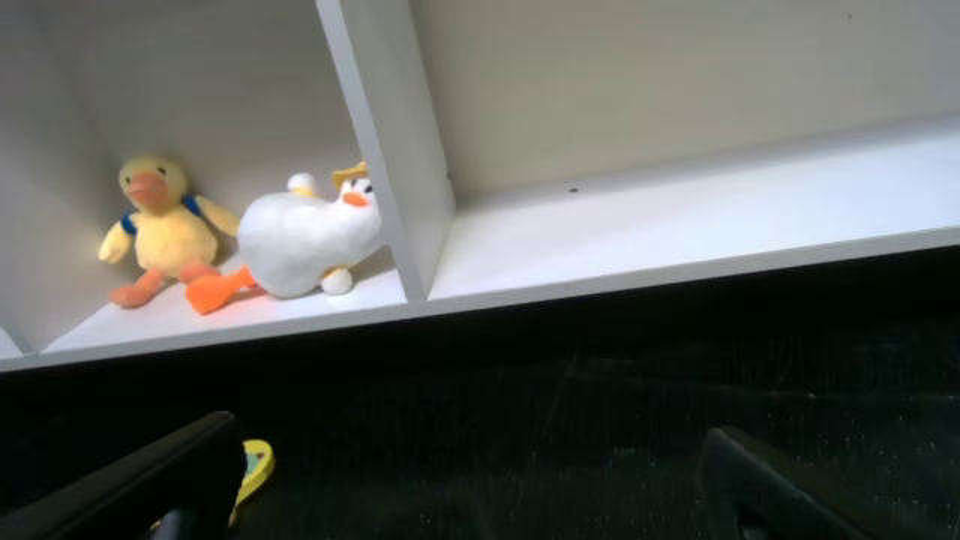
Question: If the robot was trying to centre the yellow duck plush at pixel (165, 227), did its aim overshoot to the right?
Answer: yes

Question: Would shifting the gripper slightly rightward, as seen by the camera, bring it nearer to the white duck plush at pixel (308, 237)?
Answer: no

